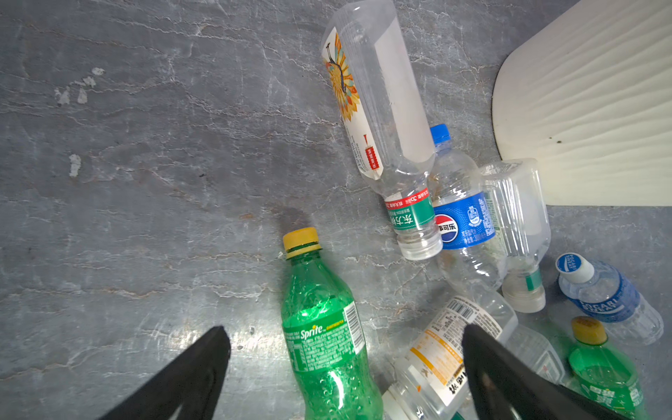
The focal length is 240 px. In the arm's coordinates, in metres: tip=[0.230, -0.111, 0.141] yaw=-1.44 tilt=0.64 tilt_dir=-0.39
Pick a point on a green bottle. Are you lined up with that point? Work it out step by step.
Green bottle: at (320, 318)
Spot straight below the gripper: (294, 286)
Gap right in the image ≈ 0.016 m
Gap up in the image ≈ -0.018 m
Image right, in the arm's axes = (cos(yaw), sin(yaw)) = (cos(-1.44), sin(-1.44)) = (0.130, -0.991)
Image up, in the arm's axes = (-sin(yaw), cos(yaw)) = (0.991, 0.130)
Move = gap right · image right + gap up · image up = 0.016 · (0.130, -0.991) + (-0.018) · (0.991, 0.130) = (-0.016, -0.018) m
Target = tip + move = (0.230, -0.111) + (-0.016, -0.018) = (0.214, -0.129) m
Length of the move = √((-0.016)² + (-0.018)²) = 0.024 m
Lined up (within 0.02 m)? 0.024 ≥ 0.02, so no
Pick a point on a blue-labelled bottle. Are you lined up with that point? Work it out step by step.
Blue-labelled bottle: at (472, 258)
Spot straight below the gripper: (294, 286)
Gap right in the image ≈ 0.162 m
Gap up in the image ≈ 0.015 m
Image right, in the arm's axes = (cos(yaw), sin(yaw)) = (cos(-1.44), sin(-1.44)) = (0.130, -0.991)
Image up, in the arm's axes = (-sin(yaw), cos(yaw)) = (0.991, 0.130)
Move = gap right · image right + gap up · image up = 0.162 · (0.130, -0.991) + 0.015 · (0.991, 0.130) = (0.036, -0.159) m
Target = tip + move = (0.230, -0.111) + (0.036, -0.159) = (0.266, -0.270) m
Length of the move = √(0.036² + (-0.159)²) = 0.163 m
Lined up (within 0.02 m)? 0.163 ≥ 0.02, so no
